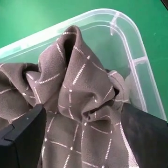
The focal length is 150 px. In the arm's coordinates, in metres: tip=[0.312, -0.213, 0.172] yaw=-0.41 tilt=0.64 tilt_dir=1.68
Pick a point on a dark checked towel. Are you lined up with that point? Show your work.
Dark checked towel: at (72, 88)
Spot straight below the gripper: (94, 112)
Error right in the picture ≈ -0.012 m
Error up in the picture ≈ 0.020 m
Picture right, in the arm's axes = (cos(yaw), sin(yaw)) = (cos(-0.41), sin(-0.41)) = (0.917, -0.399)
Picture up, in the arm's axes = (-sin(yaw), cos(yaw)) = (0.399, 0.917)
Move = error right × picture right + error up × picture up = -0.012 × (0.917, -0.399) + 0.020 × (0.399, 0.917) = (-0.003, 0.023) m
New position = tip + move = (0.312, -0.213) + (-0.003, 0.023) = (0.309, -0.190) m
Length of the move = √((-0.003)² + 0.023²) = 0.023 m
Lined up (within 0.02 m)? 0.023 ≥ 0.02, so no
